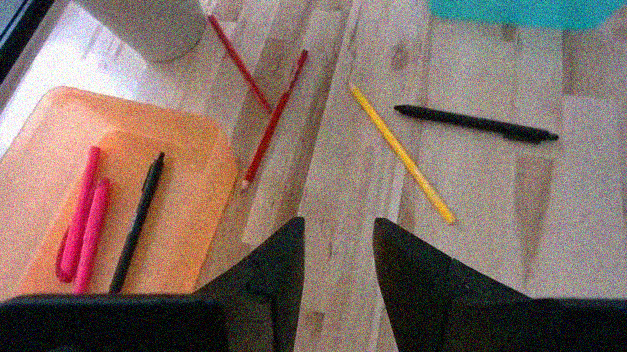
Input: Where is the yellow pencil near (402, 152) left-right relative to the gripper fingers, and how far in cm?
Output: 7.0 centimetres right
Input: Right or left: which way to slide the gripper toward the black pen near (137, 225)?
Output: left
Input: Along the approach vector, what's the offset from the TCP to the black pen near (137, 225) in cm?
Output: 17.0 centimetres
